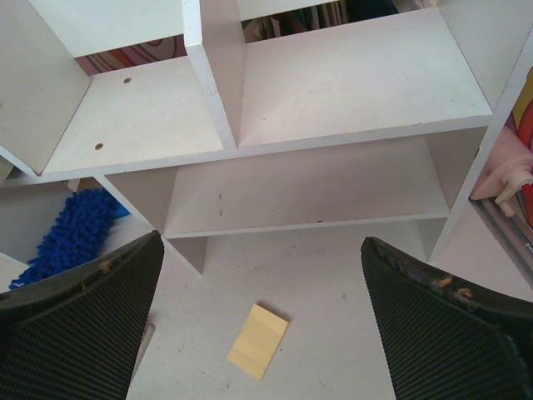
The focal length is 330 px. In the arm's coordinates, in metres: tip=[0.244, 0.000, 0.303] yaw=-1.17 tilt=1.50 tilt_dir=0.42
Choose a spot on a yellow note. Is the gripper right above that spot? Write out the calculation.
Yellow note: at (256, 343)
Spot straight below the gripper: (321, 362)
Offset right in the picture: about -0.079 m
Offset up in the picture: about 0.023 m
Picture right, in the arm's axes = (cos(yaw), sin(yaw)) = (cos(-1.17), sin(-1.17)) = (0.390, -0.921)
Picture up, in the arm's axes = (-sin(yaw), cos(yaw)) = (0.921, 0.390)
Move = offset right * picture right + offset up * picture up = -0.079 * (0.390, -0.921) + 0.023 * (0.921, 0.390) = (-0.010, 0.082) m
New position = tip + move = (0.244, 0.000) + (-0.010, 0.082) = (0.234, 0.082) m
Distance to move = sqrt((-0.010)^2 + 0.082^2) = 0.083 m
Lined up (within 0.02 m)? 0.083 >= 0.02, so no
